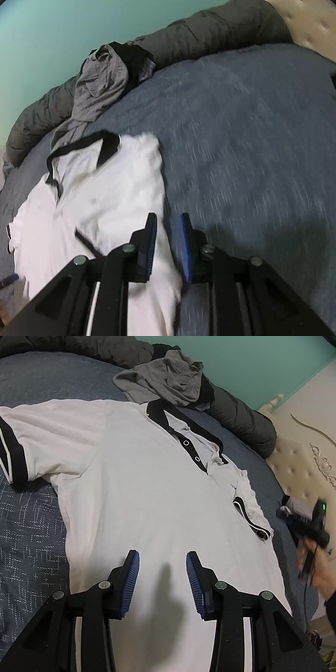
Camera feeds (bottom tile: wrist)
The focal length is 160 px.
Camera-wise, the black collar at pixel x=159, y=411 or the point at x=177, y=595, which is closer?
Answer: the point at x=177, y=595
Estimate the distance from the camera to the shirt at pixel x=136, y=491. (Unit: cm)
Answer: about 17.4 cm
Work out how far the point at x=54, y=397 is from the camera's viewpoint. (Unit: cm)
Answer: about 17.4 cm
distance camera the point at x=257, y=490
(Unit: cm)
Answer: about 53.7 cm
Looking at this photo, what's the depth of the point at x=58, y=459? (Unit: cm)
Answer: about 12.4 cm
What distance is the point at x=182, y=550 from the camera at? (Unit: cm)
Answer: about 17.3 cm
